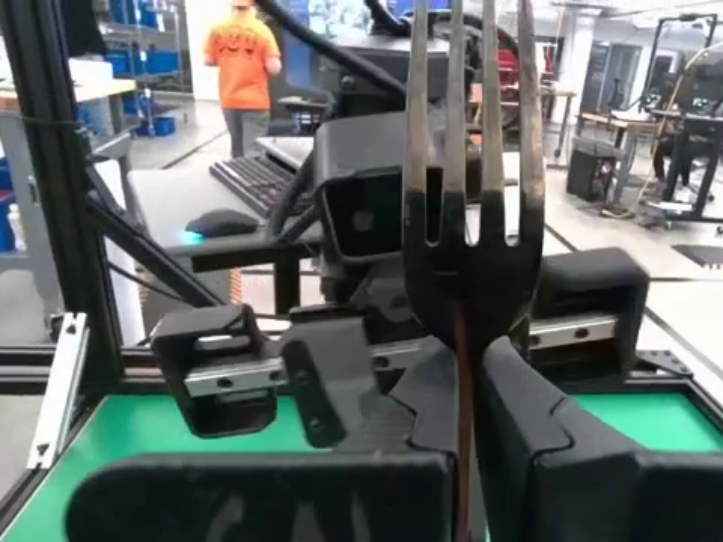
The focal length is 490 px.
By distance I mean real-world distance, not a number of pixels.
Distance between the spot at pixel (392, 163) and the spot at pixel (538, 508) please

It comes to 0.130 meters.

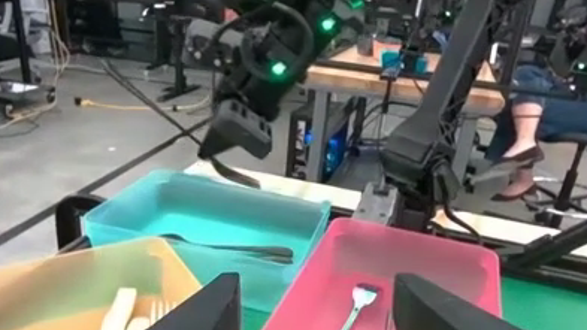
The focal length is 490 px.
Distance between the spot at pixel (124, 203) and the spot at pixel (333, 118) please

It comes to 2.121 meters.

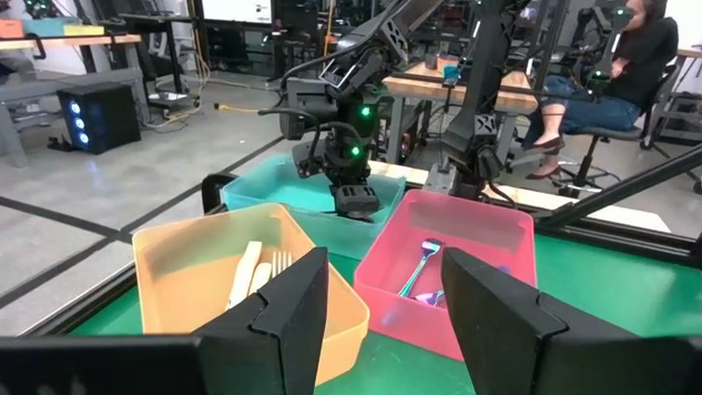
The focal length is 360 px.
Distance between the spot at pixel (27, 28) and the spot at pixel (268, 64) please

It comes to 2.857 meters.

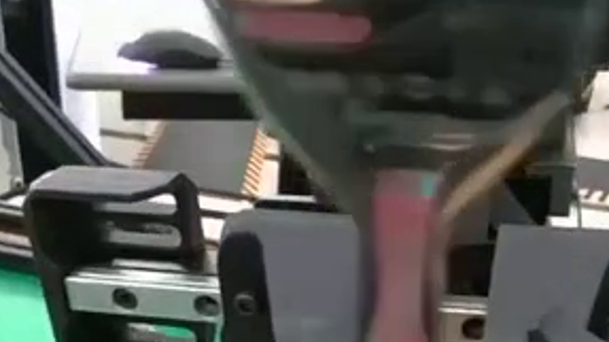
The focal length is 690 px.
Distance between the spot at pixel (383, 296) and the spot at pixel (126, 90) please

It comes to 0.776 meters.

